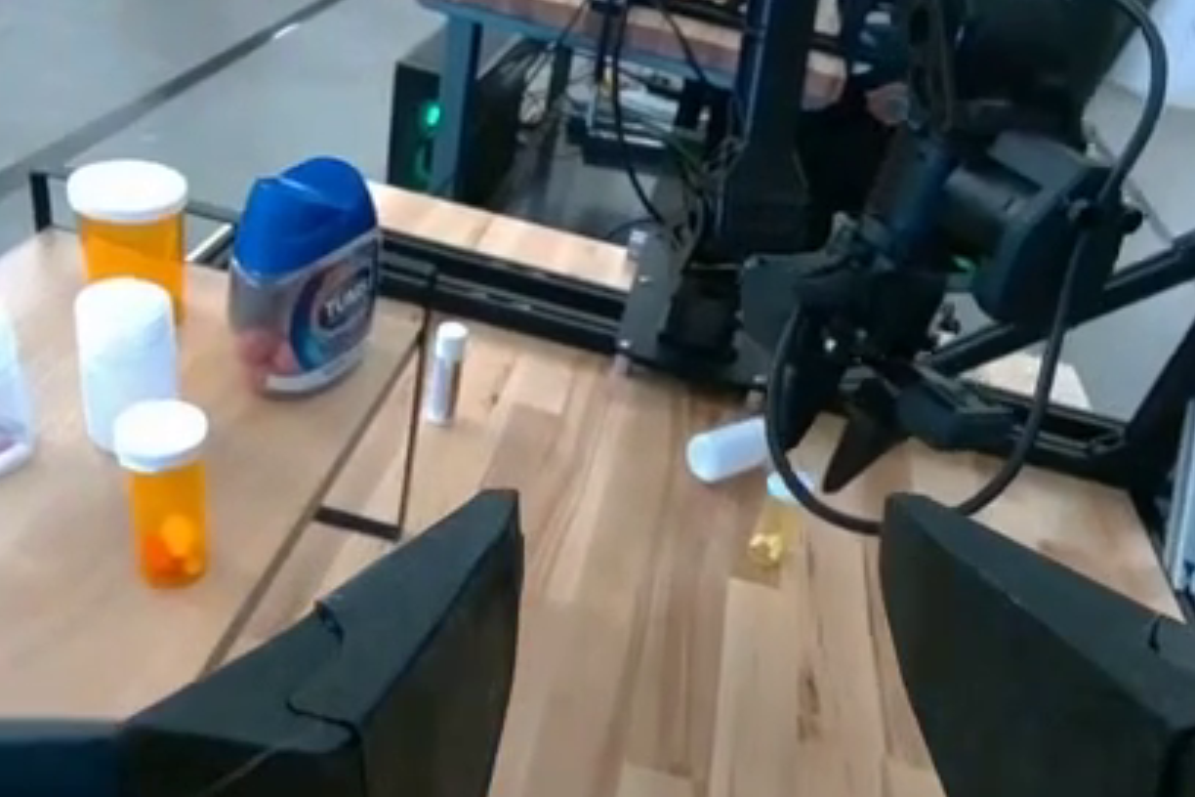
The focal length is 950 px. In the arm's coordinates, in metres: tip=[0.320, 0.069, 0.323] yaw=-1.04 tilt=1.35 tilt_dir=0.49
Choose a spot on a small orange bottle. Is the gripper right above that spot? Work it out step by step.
Small orange bottle: pixel (162, 429)
Spot straight below the gripper: below the image
Offset right in the image ≈ -0.134 m
Offset up in the image ≈ 0.154 m
Image right, in the arm's axes = (cos(yaw), sin(yaw)) = (cos(-1.04), sin(-1.04)) = (0.506, -0.862)
Image up, in the arm's axes = (-sin(yaw), cos(yaw)) = (0.862, 0.506)
Move = offset right · image right + offset up · image up = -0.134 · (0.506, -0.862) + 0.154 · (0.862, 0.506) = (0.065, 0.193) m
New position = tip + move = (0.320, 0.069) + (0.065, 0.193) = (0.385, 0.262) m
Length of the move = √(0.065² + 0.193²) = 0.204 m
Lined up (within 0.02 m)? 0.204 ≥ 0.02, so no
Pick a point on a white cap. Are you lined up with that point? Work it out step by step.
White cap: pixel (121, 191)
Spot straight below the gripper: below the image
Offset right in the image ≈ -0.206 m
Offset up in the image ≈ 0.290 m
Image right, in the arm's axes = (cos(yaw), sin(yaw)) = (cos(-1.04), sin(-1.04)) = (0.506, -0.862)
Image up, in the arm's axes = (-sin(yaw), cos(yaw)) = (0.862, 0.506)
Move = offset right · image right + offset up · image up = -0.206 · (0.506, -0.862) + 0.290 · (0.862, 0.506) = (0.146, 0.324) m
New position = tip + move = (0.320, 0.069) + (0.146, 0.324) = (0.466, 0.393) m
Length of the move = √(0.146² + 0.324²) = 0.355 m
Lined up (within 0.02 m)? 0.355 ≥ 0.02, so no
